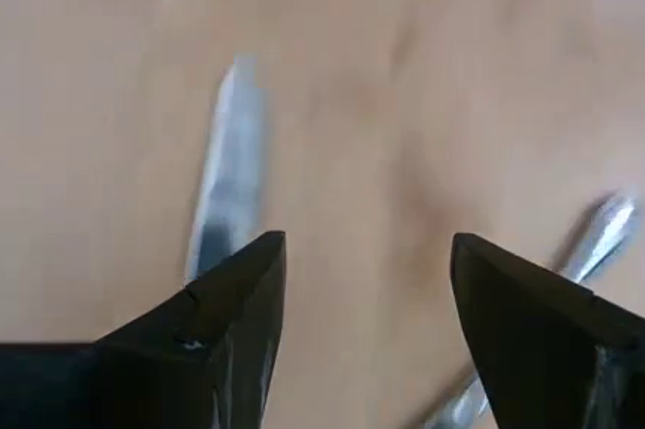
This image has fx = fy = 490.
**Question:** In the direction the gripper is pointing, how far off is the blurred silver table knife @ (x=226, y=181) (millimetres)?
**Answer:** For the fingertips to be even with the blurred silver table knife @ (x=226, y=181), the arm must advance 61 millimetres.

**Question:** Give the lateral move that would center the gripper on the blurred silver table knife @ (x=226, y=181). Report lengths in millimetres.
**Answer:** The side-to-side move that centers the gripper on the blurred silver table knife @ (x=226, y=181) is 39 millimetres left.

